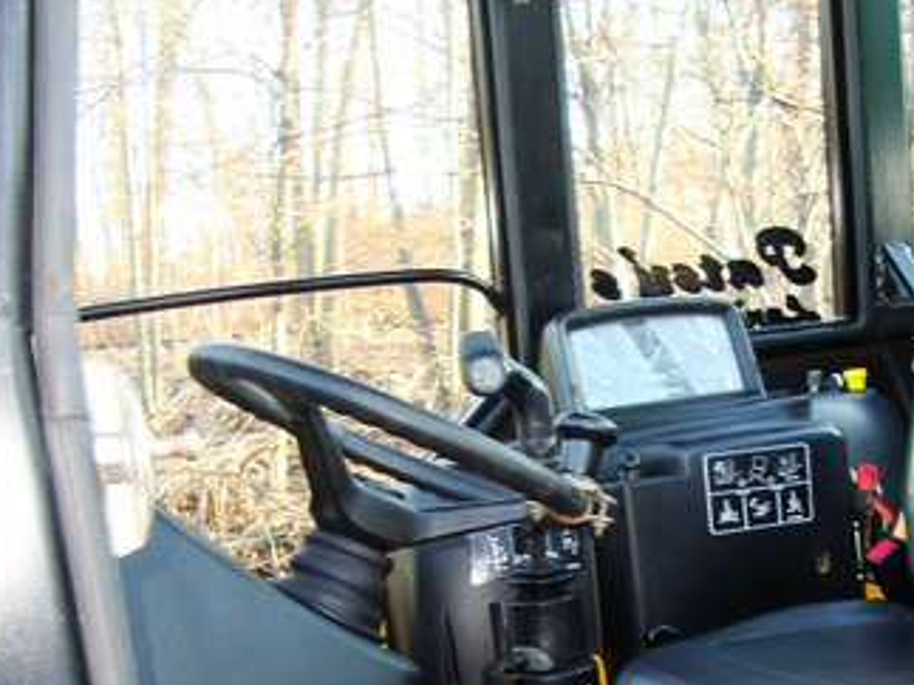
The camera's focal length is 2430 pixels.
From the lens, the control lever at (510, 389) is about 9.9 feet away.
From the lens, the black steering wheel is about 7.9 feet away.
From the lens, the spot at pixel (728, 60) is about 13.5 feet away.
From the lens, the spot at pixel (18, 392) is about 5.2 feet away.
